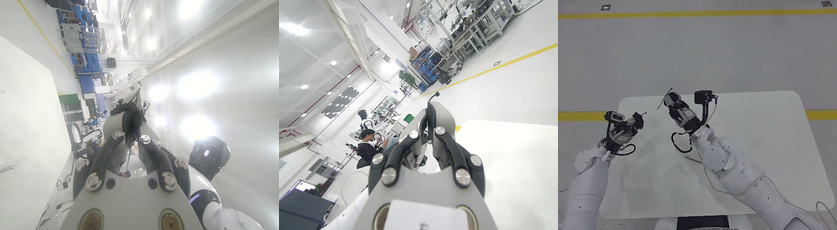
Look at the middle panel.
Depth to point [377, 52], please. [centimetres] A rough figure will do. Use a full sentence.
The camera sees point [377, 52] at a depth of 621 centimetres.
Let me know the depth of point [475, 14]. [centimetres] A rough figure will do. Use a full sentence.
Point [475, 14] has a depth from the camera of 295 centimetres.
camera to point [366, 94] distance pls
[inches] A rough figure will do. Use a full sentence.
Relative to the camera, point [366, 94] sits at a depth of 243 inches.
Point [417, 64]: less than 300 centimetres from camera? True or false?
False.
